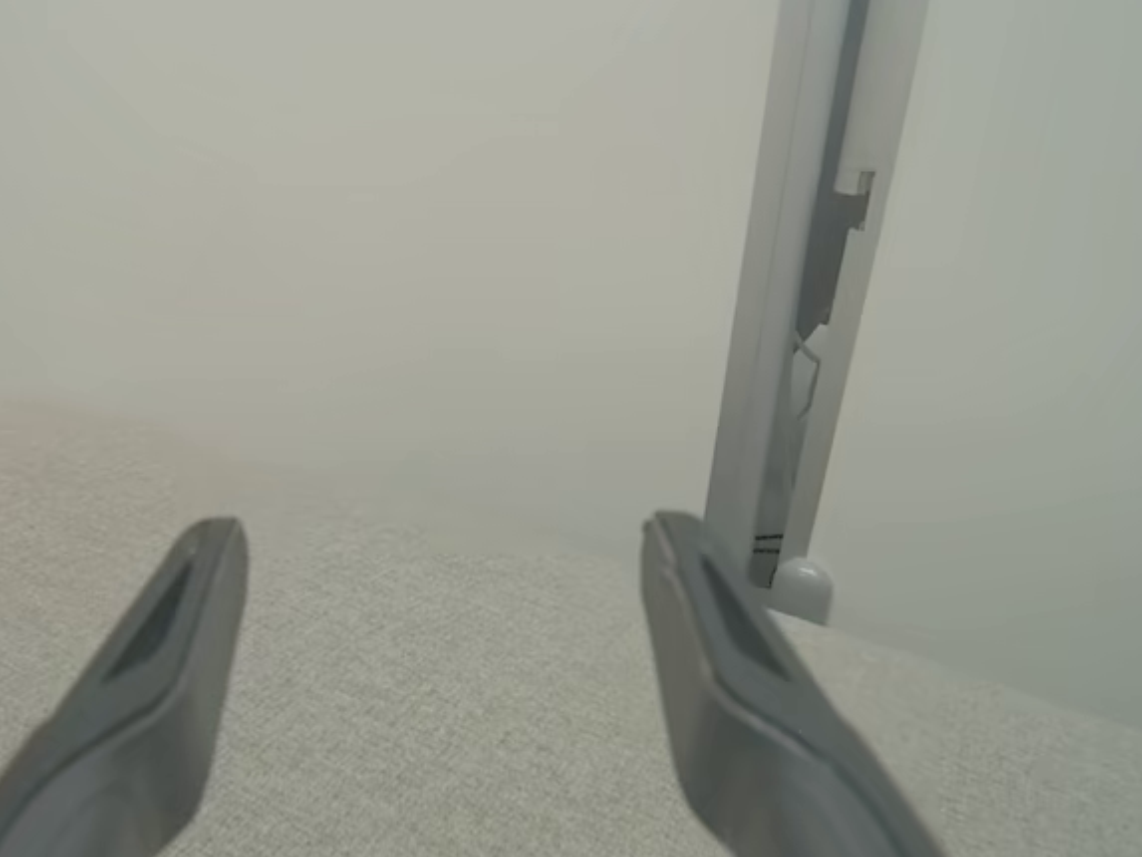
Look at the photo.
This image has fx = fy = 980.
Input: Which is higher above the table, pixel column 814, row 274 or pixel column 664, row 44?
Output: pixel column 664, row 44
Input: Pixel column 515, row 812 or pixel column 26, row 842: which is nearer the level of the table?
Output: pixel column 515, row 812
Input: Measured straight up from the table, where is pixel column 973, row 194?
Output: 14.9 centimetres
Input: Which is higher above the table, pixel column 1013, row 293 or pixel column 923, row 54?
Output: pixel column 923, row 54
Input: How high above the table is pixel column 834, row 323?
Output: 6.3 centimetres
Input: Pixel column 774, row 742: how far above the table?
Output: 14.7 centimetres
